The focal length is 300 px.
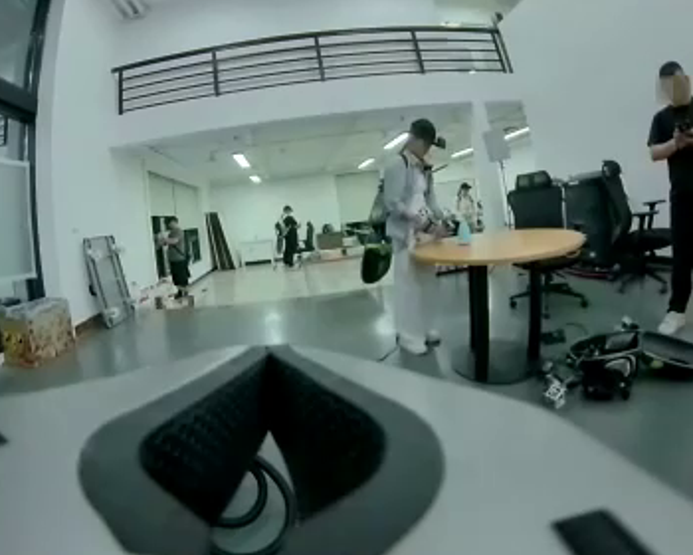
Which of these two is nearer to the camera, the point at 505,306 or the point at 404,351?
the point at 404,351

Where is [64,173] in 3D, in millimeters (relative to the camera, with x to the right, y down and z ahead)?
(-3027, -977, 2174)

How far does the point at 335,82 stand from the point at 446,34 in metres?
2.194

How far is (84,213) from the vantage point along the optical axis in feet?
8.517

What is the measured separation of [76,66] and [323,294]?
446.6cm

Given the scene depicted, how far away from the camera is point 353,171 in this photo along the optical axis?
21.699ft

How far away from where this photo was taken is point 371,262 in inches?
90.06

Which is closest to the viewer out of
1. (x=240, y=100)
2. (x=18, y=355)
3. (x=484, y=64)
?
(x=18, y=355)

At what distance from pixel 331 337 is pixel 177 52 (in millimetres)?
4381

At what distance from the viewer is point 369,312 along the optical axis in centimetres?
324.8

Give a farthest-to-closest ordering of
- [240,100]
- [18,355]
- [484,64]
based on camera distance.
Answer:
[484,64] > [240,100] > [18,355]

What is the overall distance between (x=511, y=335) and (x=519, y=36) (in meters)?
4.307

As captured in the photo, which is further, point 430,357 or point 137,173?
point 137,173

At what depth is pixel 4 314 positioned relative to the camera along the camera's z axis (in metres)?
1.580

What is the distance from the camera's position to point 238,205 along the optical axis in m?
6.089

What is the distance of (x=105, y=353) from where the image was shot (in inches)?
87.35

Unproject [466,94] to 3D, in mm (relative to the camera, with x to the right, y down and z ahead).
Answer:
(1888, -2529, 3848)

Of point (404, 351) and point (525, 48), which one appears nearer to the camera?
point (404, 351)

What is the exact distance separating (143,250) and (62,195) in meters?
2.011

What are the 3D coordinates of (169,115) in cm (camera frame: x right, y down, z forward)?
(-233.6, -211.2, 311.1)

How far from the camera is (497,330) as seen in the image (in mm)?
2393

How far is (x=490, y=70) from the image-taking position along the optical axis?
3.993m

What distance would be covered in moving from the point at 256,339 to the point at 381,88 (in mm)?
3525
